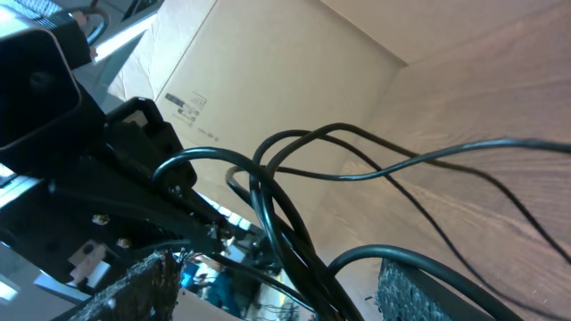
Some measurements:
est. distance pixel (241,94) to pixel (432,172) (mm): 720
depth excess of pixel (147,119) over pixel (412,306) (mm): 110
pixel (432,172) range from camera (mm): 566
pixel (28,152) depth (from camera) (mm): 127
depth to pixel (390,303) (mm): 85
